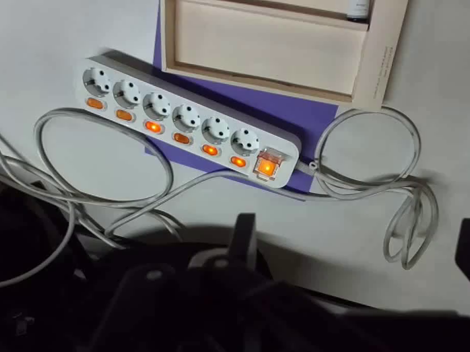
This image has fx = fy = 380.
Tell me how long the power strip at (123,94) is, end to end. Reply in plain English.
Measured end to end, the power strip at (123,94) is approximately 314 mm.
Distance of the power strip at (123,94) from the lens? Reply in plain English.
The distance between the lens and the power strip at (123,94) is 518 mm.
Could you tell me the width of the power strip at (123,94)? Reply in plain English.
In reality, the power strip at (123,94) is 78 mm wide.
